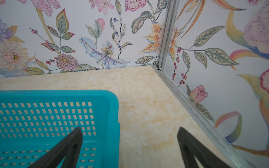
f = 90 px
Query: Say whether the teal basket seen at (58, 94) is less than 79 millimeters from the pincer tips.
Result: No
